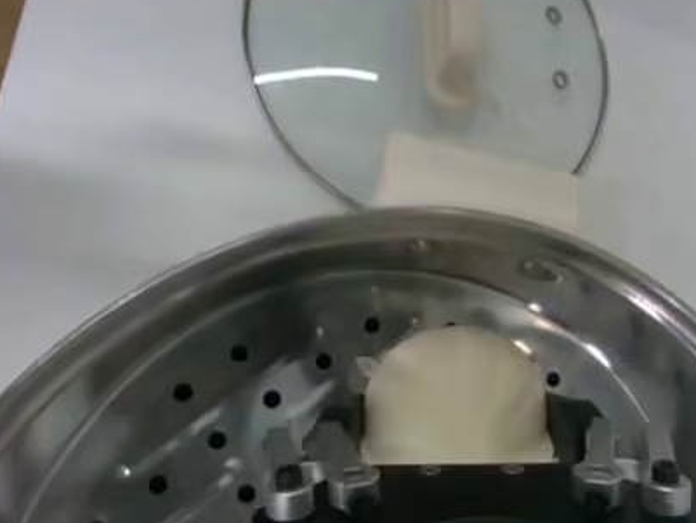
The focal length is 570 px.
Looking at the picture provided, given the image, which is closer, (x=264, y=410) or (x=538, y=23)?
(x=264, y=410)

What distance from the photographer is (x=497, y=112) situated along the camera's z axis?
435 millimetres

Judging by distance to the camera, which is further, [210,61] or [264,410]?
[210,61]

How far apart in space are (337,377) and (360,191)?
0.613ft

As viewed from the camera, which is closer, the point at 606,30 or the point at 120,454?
the point at 120,454

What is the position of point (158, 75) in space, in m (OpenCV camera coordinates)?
(-0.127, -0.127, 0.418)

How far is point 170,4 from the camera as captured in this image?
0.43 meters

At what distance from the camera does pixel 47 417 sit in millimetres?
219

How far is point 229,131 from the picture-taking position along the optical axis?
414 mm

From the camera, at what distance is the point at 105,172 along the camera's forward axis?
0.40 meters

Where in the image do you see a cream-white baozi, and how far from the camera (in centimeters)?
(450, 398), 21.7 centimeters

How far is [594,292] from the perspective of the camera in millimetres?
221

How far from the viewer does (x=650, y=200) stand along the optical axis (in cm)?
43.4

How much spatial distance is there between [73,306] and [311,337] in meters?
0.20

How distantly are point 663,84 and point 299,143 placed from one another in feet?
1.03

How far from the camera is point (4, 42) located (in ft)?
3.73

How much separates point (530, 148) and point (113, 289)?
1.015ft

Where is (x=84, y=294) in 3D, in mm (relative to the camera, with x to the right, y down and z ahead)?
(-162, 21, 381)
